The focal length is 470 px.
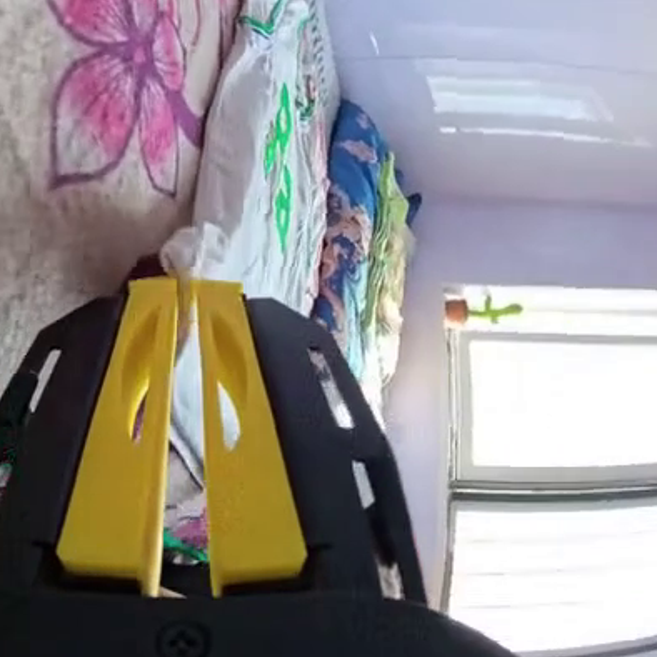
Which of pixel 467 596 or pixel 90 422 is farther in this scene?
pixel 467 596

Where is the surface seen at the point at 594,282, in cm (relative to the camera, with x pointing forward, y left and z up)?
(197.9, -120.6, 17.3)

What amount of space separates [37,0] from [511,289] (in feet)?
6.837

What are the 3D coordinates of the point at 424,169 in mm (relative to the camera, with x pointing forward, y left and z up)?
(2091, -465, 710)

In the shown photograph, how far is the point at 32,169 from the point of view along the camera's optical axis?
0.120m

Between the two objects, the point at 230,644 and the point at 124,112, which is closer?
the point at 230,644

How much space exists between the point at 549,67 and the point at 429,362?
4.051 feet

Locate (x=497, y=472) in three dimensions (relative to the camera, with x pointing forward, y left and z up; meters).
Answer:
(1.682, -0.640, -0.525)

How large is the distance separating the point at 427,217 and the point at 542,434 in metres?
1.061

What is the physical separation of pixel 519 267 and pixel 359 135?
94.5cm

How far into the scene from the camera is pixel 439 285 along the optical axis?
199.4cm

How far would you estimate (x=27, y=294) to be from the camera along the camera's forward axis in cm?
13.8

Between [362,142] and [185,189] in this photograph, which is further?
[362,142]

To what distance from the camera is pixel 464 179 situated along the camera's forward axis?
2.126 meters

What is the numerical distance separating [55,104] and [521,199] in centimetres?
238.8

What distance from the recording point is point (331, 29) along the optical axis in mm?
1516

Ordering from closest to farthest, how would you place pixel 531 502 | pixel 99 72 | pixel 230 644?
1. pixel 230 644
2. pixel 99 72
3. pixel 531 502

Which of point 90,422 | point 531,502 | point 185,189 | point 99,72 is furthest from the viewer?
point 531,502

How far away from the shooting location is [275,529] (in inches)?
2.75

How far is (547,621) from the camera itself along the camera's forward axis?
1562 mm

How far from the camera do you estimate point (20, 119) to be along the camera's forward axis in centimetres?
10.9

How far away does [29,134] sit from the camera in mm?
114

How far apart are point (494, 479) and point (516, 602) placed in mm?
514
